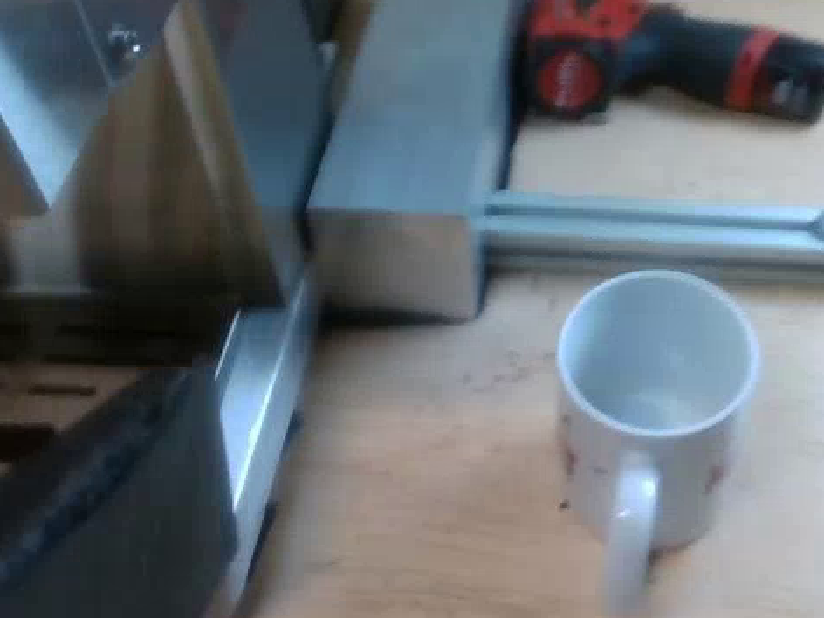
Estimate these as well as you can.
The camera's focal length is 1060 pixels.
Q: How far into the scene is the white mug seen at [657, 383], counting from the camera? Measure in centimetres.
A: I'd estimate 48.9 cm.
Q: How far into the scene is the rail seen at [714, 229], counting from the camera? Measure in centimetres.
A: I'd estimate 56.9 cm.
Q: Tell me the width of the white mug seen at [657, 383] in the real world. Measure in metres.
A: Around 0.070 m across.
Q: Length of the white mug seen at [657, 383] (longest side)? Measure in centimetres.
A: Around 12.3 cm long.
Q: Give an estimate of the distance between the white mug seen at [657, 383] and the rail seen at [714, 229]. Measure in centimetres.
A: About 11.2 cm apart.
